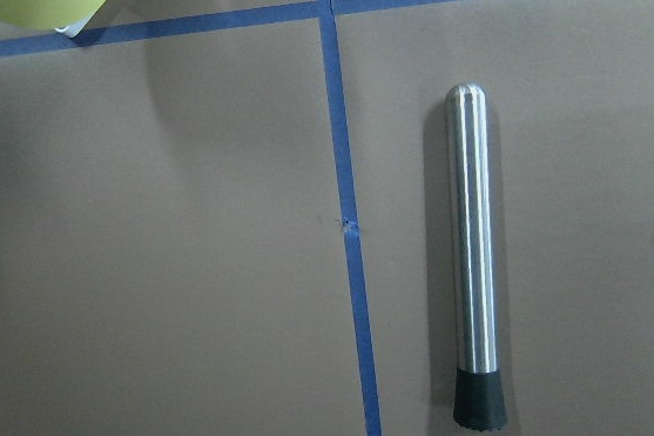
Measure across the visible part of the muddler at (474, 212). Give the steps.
True size ≈ 20.9 cm
Edge pixels: (471, 84), (480, 430)
Size in pixels = √((480 - 471)² + (430 - 84)²) = 346 px
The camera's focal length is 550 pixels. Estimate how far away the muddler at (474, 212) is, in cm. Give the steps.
Distance from the camera = focal length × true size / size in pixels = 550 × 20.9 / 346 = 33.2 cm
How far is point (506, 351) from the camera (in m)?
0.353
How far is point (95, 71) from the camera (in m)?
0.332
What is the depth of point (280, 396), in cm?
35.4
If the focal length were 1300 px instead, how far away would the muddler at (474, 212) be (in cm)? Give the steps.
Distance from the camera = focal length × true size / size in pixels = 1300 × 20.9 / 346 = 78.5 cm
